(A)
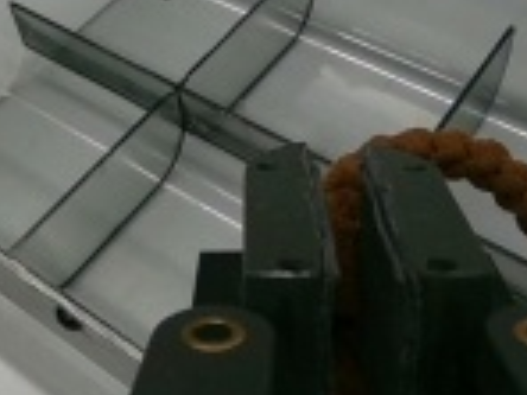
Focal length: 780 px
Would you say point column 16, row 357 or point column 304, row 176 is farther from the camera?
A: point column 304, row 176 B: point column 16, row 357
B: point column 16, row 357
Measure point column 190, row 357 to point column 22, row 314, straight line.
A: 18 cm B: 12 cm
B: 12 cm
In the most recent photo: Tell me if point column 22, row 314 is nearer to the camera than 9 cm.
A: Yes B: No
B: No
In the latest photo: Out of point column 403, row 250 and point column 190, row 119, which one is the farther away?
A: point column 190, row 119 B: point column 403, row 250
A: point column 190, row 119
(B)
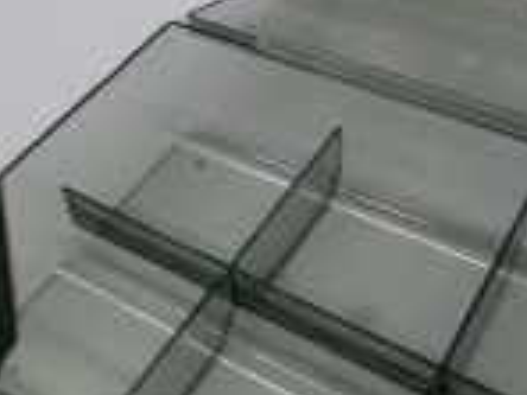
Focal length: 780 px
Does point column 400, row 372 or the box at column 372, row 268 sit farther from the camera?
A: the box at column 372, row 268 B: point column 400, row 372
A: the box at column 372, row 268
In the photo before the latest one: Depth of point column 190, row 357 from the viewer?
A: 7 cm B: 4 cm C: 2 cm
A: 7 cm
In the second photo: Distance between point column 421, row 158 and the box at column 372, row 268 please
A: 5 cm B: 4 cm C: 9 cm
B: 4 cm
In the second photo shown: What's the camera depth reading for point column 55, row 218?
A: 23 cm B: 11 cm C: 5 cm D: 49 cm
A: 23 cm
